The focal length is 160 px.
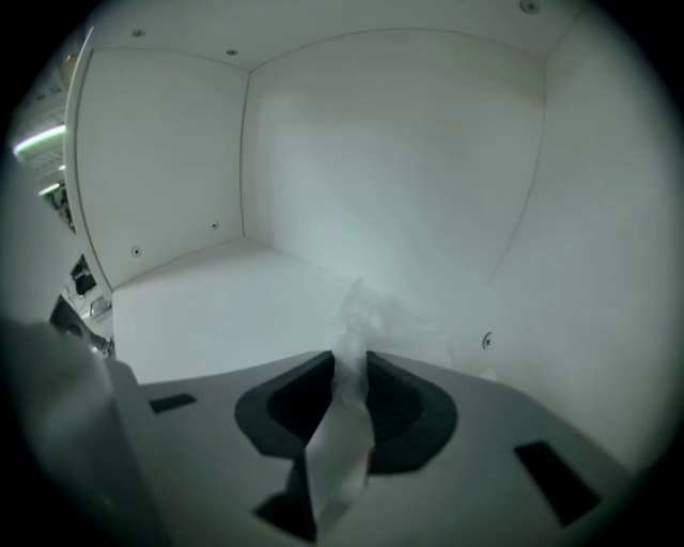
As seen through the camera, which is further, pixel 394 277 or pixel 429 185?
pixel 394 277

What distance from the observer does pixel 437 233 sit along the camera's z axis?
132mm

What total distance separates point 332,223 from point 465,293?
0.519ft

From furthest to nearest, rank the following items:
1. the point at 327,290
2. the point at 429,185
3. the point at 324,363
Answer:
the point at 327,290
the point at 429,185
the point at 324,363

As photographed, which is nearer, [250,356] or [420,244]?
[250,356]

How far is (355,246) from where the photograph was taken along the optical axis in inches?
6.94

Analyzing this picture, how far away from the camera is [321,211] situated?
0.177 m

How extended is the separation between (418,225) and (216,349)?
0.207 meters

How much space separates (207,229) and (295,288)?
0.633 feet

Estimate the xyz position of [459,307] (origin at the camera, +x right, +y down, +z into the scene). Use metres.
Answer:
(0.116, 0.036, 0.146)

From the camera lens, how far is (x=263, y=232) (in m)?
0.246

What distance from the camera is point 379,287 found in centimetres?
18.3

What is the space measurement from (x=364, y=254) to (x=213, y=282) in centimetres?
18.6

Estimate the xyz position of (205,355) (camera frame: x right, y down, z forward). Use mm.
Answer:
(-116, 68, 99)

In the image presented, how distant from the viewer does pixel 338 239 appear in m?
0.183

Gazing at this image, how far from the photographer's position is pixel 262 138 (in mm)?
169

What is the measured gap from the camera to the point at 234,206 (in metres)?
0.242

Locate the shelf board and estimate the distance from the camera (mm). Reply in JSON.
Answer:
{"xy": [204, 311], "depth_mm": 130}
